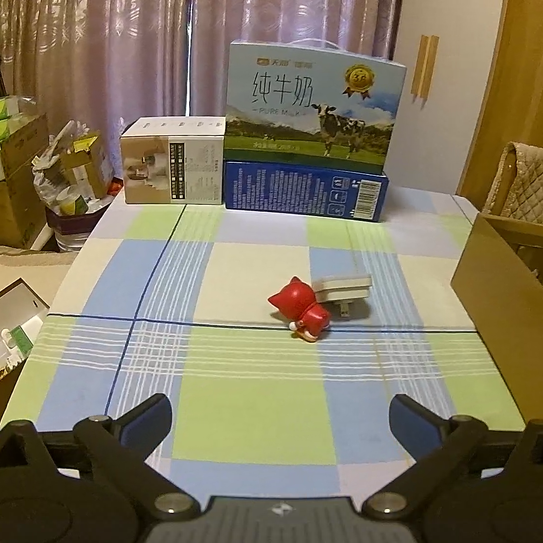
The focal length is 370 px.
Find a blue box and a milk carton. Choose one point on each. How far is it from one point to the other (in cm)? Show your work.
Blue box: at (306, 188), depth ≈ 58.3 cm
Milk carton: at (313, 103), depth ≈ 48.5 cm
Difference in the image plane ≈ 11.0 cm
Depth difference = 58.3 - 48.5 = 9.8 cm
Distance = √(difference in the image plane² + depth difference²) = √(11.0² + 9.8²) = 14.7 cm
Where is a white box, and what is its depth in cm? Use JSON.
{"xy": [173, 165], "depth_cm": 55.2}
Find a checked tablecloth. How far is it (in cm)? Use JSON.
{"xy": [242, 420], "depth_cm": 32.5}
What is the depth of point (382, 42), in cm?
111.8
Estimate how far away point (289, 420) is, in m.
0.330
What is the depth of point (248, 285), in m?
0.467
